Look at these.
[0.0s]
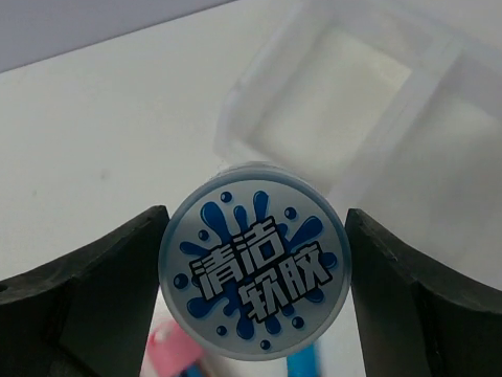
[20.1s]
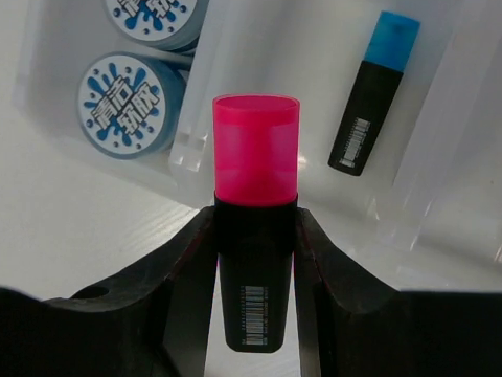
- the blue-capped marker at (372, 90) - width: 2.7 cm.
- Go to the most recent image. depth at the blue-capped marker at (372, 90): 26.2 cm.
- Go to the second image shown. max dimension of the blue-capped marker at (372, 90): 10.4 cm.
